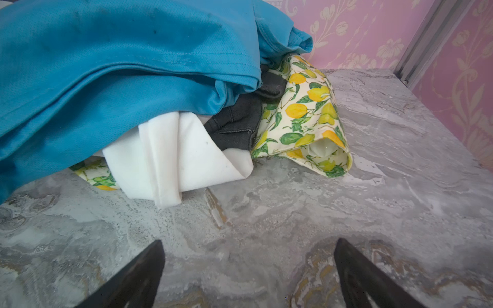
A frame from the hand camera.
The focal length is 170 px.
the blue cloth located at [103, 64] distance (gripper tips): 159 mm
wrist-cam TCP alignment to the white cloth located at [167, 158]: left: 67 mm, up: 15 mm
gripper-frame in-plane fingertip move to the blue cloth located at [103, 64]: left: 107 mm, up: 83 mm
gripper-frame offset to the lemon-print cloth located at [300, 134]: right: 58 mm, up: 20 mm, forward: 107 mm
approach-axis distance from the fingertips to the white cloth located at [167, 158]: 69 mm
